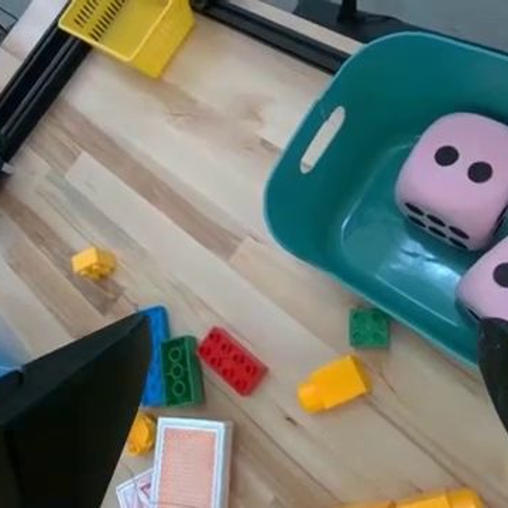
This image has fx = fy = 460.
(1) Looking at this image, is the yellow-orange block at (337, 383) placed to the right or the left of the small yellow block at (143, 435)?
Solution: right
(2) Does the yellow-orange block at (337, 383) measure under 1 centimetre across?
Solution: Nope.
